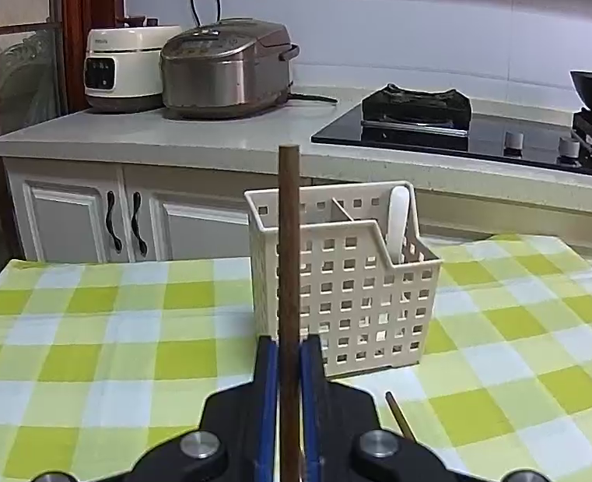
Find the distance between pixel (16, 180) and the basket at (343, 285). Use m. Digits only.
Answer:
0.965
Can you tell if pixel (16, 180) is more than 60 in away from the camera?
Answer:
Nope.
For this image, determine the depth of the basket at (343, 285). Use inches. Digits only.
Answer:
14.1
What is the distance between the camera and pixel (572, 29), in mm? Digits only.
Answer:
994
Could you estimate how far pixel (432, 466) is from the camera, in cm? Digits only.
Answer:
6.8
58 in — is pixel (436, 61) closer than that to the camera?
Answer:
Yep.
